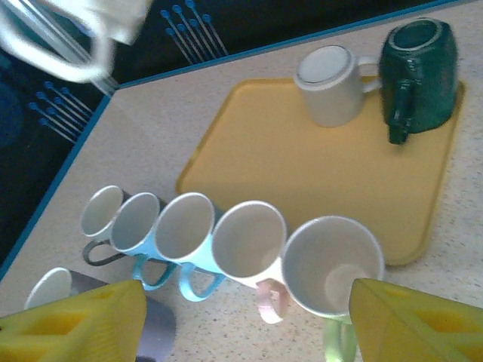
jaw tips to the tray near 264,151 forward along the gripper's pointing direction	37.7 centimetres
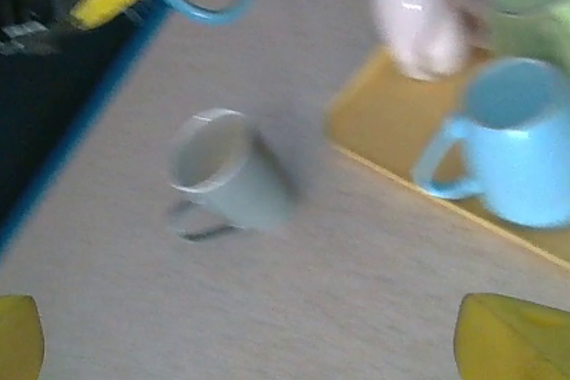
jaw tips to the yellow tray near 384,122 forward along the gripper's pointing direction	37.5 centimetres
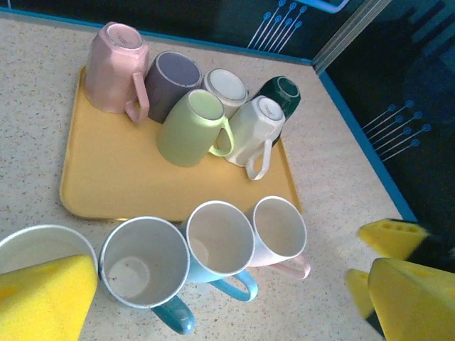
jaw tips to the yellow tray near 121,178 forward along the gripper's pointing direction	26.7 centimetres
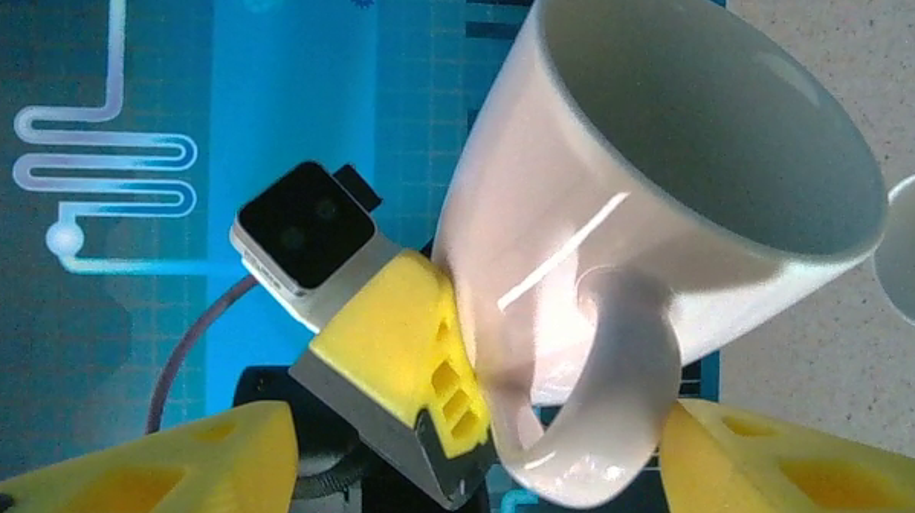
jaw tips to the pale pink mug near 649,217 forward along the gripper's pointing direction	0.8 centimetres
